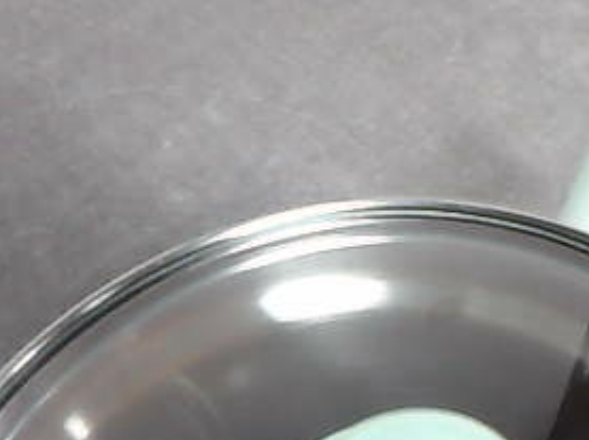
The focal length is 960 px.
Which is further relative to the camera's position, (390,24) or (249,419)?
(390,24)

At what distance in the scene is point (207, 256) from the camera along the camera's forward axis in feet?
0.59

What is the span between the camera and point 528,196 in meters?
0.37

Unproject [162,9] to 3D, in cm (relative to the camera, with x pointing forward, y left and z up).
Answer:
(43.4, 5.6, 9.1)

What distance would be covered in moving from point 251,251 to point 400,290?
0.095 feet

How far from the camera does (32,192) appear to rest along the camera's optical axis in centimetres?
37.7

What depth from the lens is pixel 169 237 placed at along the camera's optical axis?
364mm

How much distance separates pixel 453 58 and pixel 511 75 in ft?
0.09

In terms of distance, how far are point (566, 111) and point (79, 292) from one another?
8.17 inches

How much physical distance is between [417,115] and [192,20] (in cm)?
10.8

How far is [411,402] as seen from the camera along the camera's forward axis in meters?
0.18

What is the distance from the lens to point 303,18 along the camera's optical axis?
17.00 inches

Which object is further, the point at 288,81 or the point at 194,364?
the point at 288,81

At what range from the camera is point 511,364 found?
178mm

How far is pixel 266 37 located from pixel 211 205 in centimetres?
9.2

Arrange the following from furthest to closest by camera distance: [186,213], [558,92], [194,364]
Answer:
[558,92] → [186,213] → [194,364]

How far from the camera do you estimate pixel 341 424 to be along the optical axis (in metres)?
0.18

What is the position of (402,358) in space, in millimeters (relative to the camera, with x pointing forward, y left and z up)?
(182, -21, -26)

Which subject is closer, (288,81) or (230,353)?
(230,353)

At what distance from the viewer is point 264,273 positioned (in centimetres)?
18.1

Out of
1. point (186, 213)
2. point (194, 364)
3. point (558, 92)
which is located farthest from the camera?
point (558, 92)

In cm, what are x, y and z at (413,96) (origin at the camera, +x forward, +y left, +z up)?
(40.4, -5.0, 5.2)
